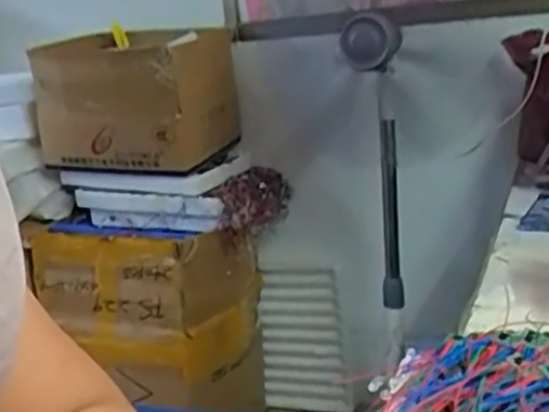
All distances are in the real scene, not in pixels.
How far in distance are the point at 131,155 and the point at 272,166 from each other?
1.156 ft

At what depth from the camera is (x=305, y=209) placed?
1.678 metres

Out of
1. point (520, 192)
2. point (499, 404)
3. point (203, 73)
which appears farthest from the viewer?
point (203, 73)

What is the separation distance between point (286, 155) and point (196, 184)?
231 millimetres

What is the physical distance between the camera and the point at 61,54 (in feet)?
5.142

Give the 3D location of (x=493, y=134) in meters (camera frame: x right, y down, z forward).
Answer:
(0.388, -0.126, 1.324)

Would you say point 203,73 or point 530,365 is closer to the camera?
point 530,365

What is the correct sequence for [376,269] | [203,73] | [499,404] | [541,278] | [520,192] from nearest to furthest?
[499,404], [541,278], [520,192], [376,269], [203,73]

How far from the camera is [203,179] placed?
5.216 ft

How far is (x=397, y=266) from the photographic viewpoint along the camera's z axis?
1.467 metres

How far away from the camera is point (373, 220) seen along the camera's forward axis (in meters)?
1.501

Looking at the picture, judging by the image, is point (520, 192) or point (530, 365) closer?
point (530, 365)

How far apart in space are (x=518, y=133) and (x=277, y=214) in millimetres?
556

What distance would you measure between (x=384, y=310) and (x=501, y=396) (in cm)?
109.3

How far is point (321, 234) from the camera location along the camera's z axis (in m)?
1.663

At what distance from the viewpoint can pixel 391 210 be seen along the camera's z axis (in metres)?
1.473

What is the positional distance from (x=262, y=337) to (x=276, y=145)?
18.77 inches

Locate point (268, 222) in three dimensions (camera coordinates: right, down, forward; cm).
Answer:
(-1.5, 3.8, 165.5)

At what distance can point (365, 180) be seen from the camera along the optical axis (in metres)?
1.494

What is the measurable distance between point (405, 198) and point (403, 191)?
0.71 inches

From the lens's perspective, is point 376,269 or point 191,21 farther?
point 191,21

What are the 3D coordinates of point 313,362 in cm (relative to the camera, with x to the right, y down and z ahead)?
(9.5, 38.1, 179.7)

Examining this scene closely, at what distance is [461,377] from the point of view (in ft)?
1.372
